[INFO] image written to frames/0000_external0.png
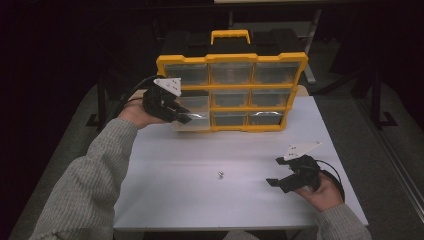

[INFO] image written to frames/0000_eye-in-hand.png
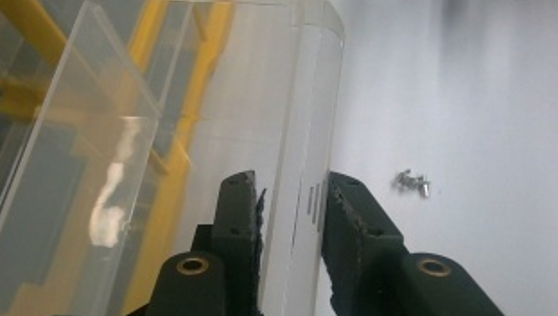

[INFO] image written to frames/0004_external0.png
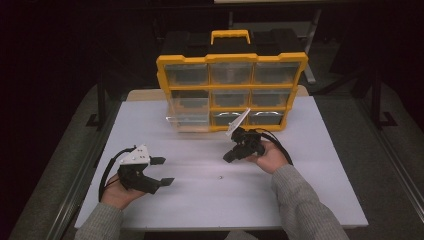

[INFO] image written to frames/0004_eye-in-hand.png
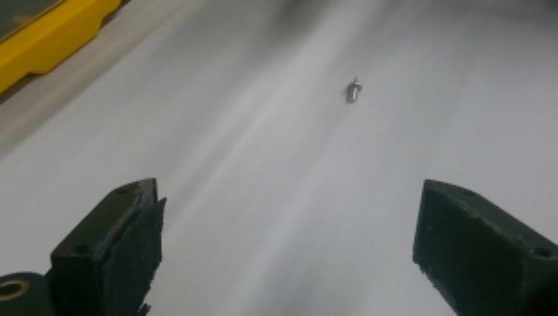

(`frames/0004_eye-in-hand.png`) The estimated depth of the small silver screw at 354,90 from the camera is 26.0 cm.
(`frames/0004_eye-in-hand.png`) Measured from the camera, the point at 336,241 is 20.0 cm away.
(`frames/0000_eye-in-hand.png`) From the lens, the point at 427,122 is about 32.6 cm away.
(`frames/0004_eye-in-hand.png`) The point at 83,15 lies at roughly 25.8 cm from the camera.
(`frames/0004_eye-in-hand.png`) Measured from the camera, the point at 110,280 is 6.6 cm away.
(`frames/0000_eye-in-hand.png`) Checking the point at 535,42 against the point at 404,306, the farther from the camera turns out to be the point at 535,42.
